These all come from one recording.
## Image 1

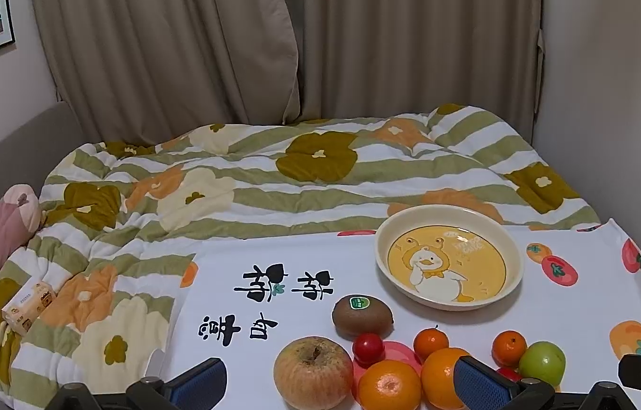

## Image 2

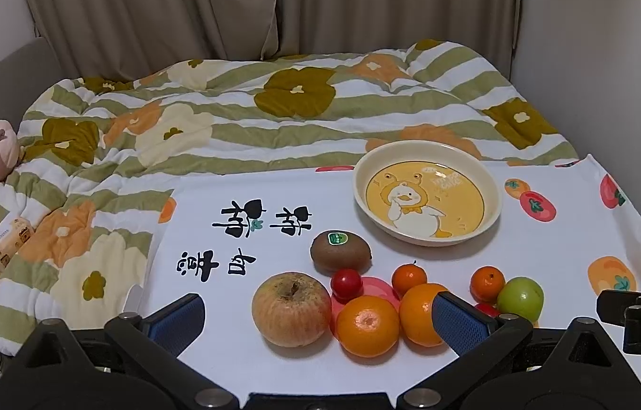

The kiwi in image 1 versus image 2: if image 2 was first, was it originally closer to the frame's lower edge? no
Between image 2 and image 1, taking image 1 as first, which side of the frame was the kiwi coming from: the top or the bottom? the bottom
